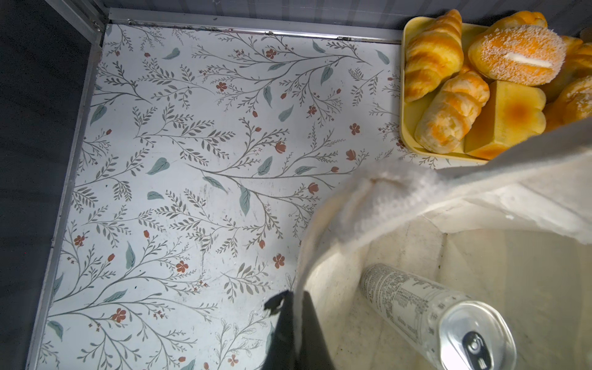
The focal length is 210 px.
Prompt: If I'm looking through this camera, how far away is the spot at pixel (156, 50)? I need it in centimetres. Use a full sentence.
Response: The distance from the camera to the spot at pixel (156, 50) is 32.2 cm.

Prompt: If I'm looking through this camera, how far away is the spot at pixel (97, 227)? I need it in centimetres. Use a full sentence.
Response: The distance from the camera to the spot at pixel (97, 227) is 27.7 cm.

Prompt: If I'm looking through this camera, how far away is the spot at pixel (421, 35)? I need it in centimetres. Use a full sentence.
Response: The distance from the camera to the spot at pixel (421, 35) is 30.5 cm.

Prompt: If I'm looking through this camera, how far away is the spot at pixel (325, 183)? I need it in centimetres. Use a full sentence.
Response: The distance from the camera to the spot at pixel (325, 183) is 30.2 cm.

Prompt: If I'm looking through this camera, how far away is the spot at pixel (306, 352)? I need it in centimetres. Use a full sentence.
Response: The distance from the camera to the spot at pixel (306, 352) is 6.3 cm.

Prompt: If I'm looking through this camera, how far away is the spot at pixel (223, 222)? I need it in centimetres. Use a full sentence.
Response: The distance from the camera to the spot at pixel (223, 222) is 28.6 cm.

